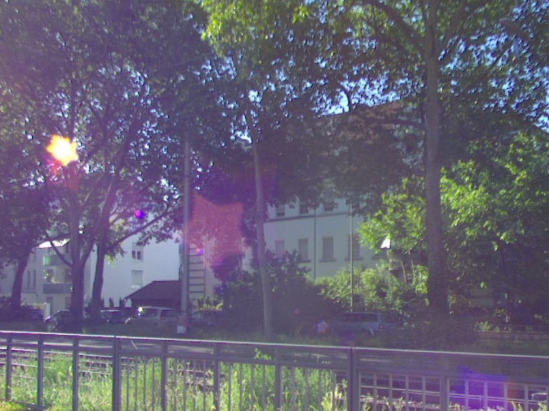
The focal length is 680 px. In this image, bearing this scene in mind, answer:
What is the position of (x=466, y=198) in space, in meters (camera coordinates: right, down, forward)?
(10.46, -0.35, 37.58)

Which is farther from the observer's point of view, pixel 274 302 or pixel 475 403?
pixel 274 302

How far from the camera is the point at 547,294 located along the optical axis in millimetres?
37604

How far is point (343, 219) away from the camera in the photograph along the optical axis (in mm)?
49293

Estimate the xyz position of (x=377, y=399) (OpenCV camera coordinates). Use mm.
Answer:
(1759, 3216, 11346)

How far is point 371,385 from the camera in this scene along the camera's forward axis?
43.7 feet

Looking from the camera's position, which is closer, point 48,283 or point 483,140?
point 483,140

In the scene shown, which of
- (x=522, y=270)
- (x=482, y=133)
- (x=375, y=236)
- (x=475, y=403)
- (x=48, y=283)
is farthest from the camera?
(x=48, y=283)

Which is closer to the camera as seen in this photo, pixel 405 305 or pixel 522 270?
pixel 522 270

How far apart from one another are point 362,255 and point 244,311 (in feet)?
65.6

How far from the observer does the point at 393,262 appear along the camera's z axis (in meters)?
45.9

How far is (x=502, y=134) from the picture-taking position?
23.0m

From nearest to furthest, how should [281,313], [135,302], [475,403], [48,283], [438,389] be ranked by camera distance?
[475,403] < [438,389] < [281,313] < [135,302] < [48,283]

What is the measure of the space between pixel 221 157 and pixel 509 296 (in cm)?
1821

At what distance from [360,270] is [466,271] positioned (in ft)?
34.4

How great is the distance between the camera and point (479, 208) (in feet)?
125

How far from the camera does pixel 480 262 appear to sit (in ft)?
131

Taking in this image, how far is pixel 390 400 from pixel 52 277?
6617cm

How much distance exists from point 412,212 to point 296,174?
939 centimetres

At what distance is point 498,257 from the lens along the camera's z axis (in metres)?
36.3

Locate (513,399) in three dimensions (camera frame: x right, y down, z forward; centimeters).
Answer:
(413, 325, 1152)

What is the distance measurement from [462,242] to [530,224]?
14.2 feet

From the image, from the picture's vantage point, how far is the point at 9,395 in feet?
25.9
